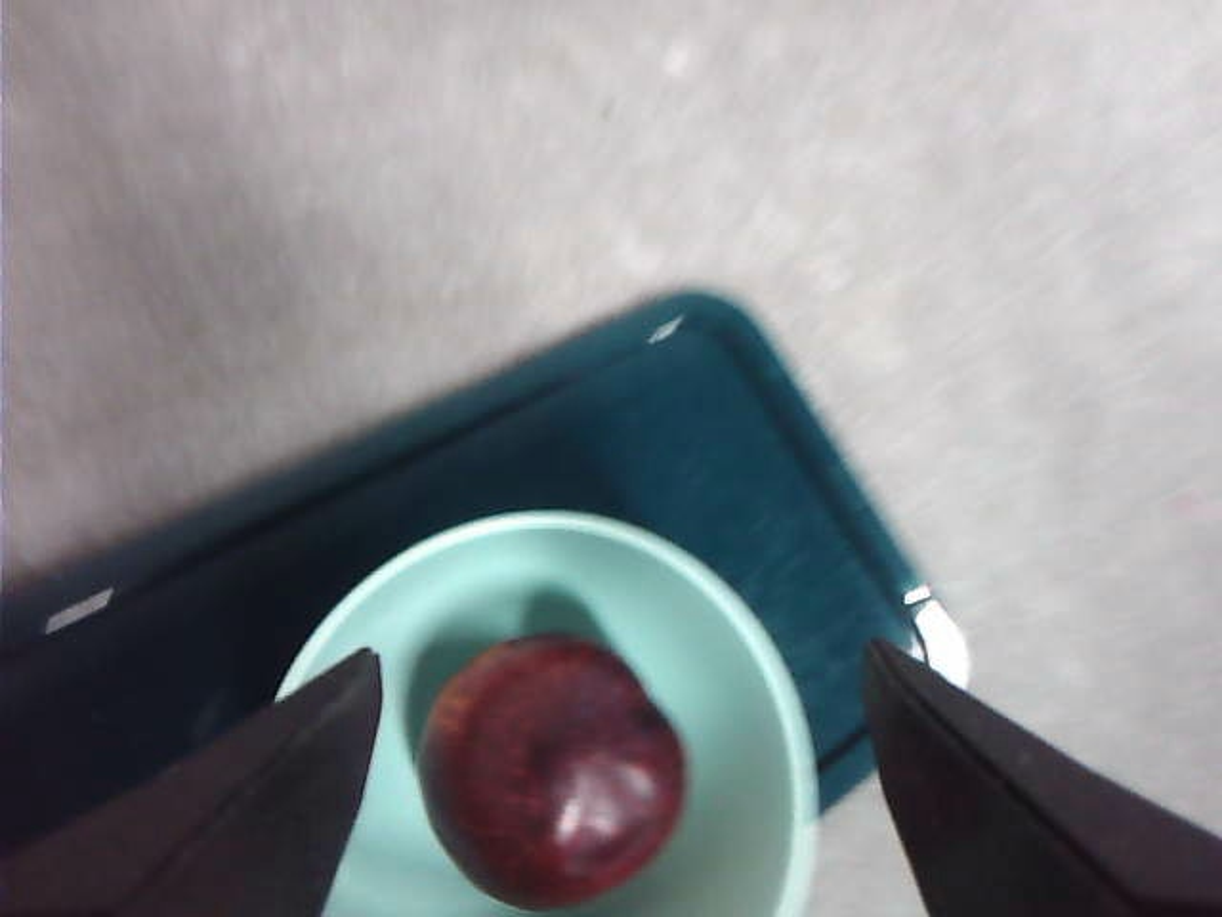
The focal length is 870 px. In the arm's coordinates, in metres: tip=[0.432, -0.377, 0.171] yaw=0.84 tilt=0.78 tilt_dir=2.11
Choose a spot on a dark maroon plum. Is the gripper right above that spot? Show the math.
Dark maroon plum: at (550, 770)
Where the gripper would land: (529, 718)
Offset right in the image ≈ 0.005 m
Offset up in the image ≈ -0.012 m
Image right, in the arm's axes = (cos(yaw), sin(yaw)) = (cos(0.84), sin(0.84)) = (0.667, 0.745)
Image up, in the arm's axes = (-sin(yaw), cos(yaw)) = (-0.745, 0.667)
Move = offset right × image right + offset up × image up = 0.005 × (0.667, 0.745) + (-0.012) × (-0.745, 0.667) = (0.012, -0.004) m
New position = tip + move = (0.432, -0.377) + (0.012, -0.004) = (0.444, -0.381) m
Length of the move = √(0.012² + (-0.004)²) = 0.013 m
Lined up (within 0.02 m)? 0.013 < 0.02, so yes
